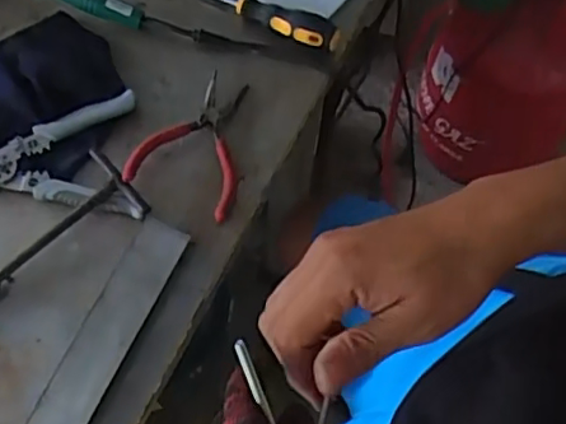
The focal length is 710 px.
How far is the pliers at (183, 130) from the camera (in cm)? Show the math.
Opposite edges: (121, 180), (249, 86)
Real span across the view ~ 14.4 cm
Apparent span = sqrt((249 - 121)**2 + (180 - 86)**2) = 159 px
Distance from the camera = focal length * real span / apparent span = 710 * 14.4 / 159 = 64.3 cm
